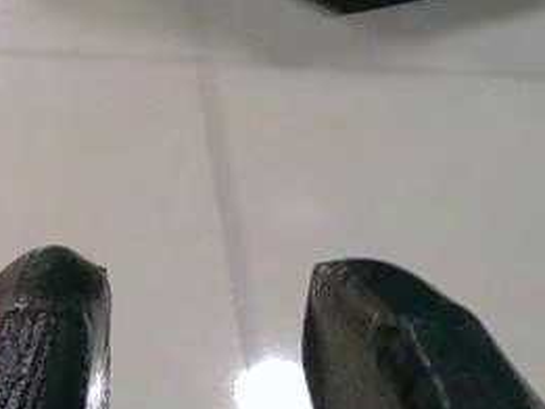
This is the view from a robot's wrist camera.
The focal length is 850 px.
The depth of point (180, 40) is 955 mm.
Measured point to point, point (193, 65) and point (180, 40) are 42 mm apart.
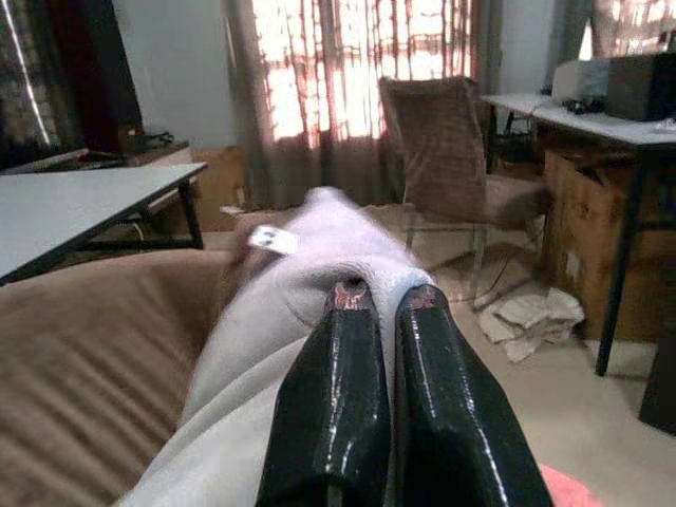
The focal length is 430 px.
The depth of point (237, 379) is 124 mm.
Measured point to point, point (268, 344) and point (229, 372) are 21 mm apart.
